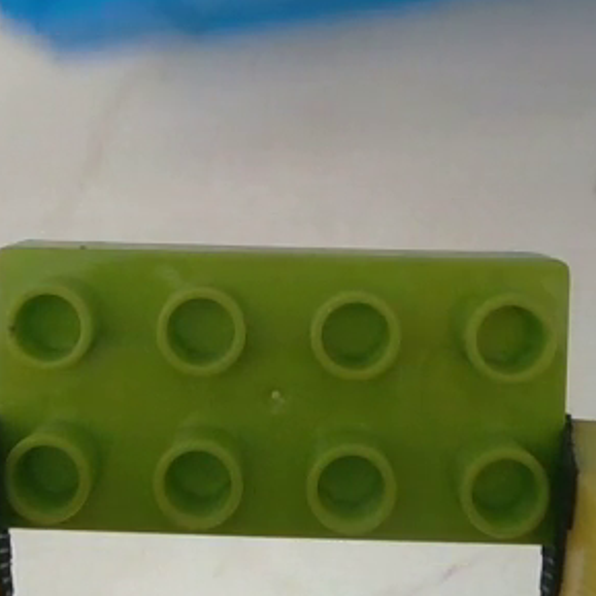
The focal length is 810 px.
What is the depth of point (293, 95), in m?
0.24
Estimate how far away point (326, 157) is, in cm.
23.6
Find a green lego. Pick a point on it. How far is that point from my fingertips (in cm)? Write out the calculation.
Where the fingertips would meet: at (278, 473), depth ~ 9.4 cm
Green lego: at (232, 390), depth ~ 8.8 cm
Ahead = object depth - fingertip depth = 8.8 - 9.4 = -0.6 cm
Right of the fingertips ~ -0.5 cm
Down from the fingertips ~ -1.1 cm
Total distance = sqrt(ahead**2 + right**2 + down**2) = sqrt((-0.6)**2 + (-0.5)**2 + (-1.1)**2) = 1.3 cm
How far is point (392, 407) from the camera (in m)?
0.09
